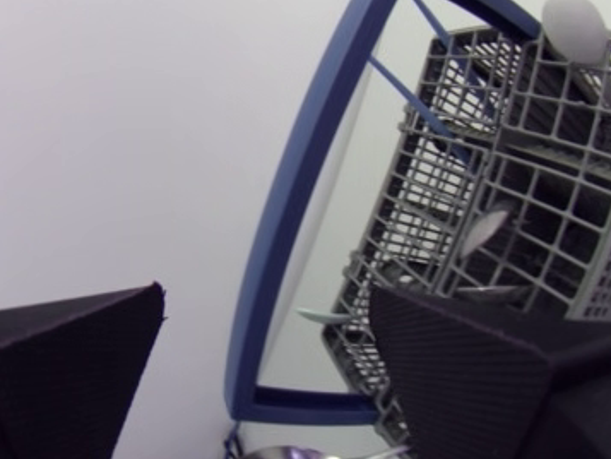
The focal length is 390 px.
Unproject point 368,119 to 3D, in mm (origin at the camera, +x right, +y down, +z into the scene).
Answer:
(82, -137, 470)

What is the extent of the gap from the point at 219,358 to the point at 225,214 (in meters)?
0.228

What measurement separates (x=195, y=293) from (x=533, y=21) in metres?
0.479

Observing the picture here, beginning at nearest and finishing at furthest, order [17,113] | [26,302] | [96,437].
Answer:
1. [96,437]
2. [17,113]
3. [26,302]

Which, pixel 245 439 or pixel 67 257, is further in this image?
pixel 245 439

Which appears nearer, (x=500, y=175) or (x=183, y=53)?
(x=500, y=175)

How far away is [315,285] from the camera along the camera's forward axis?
509 mm

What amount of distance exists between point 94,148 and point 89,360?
40.0cm

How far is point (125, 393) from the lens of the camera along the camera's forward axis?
78 mm

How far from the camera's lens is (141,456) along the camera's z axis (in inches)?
22.35

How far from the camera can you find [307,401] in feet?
0.592

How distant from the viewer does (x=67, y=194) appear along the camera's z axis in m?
0.391

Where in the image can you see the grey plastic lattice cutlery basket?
(538, 190)

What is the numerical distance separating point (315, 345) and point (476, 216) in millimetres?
346

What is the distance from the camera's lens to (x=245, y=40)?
420 mm

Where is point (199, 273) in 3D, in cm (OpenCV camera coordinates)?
(-13.8, 5.9, 49.5)

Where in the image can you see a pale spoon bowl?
[572,24]

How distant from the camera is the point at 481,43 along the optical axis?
0.182 metres

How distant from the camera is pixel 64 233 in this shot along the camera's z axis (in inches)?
15.87
